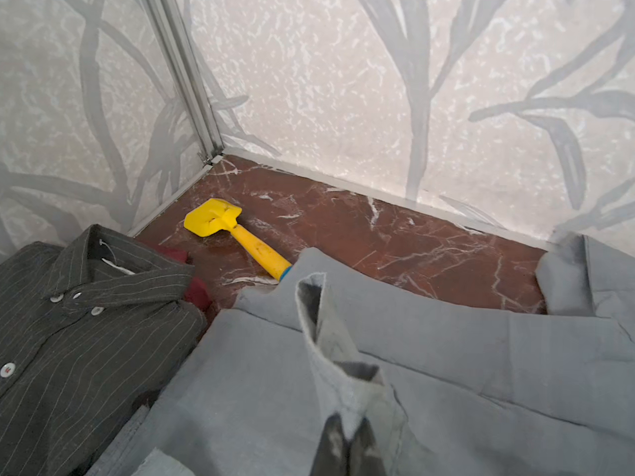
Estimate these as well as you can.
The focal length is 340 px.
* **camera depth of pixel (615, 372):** 11.9 inches
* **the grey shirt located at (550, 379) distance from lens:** 12.4 inches
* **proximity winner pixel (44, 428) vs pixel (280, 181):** Pixel (44, 428)
